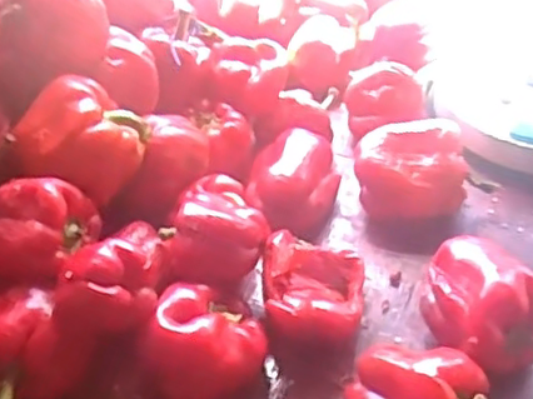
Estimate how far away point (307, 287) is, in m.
0.570
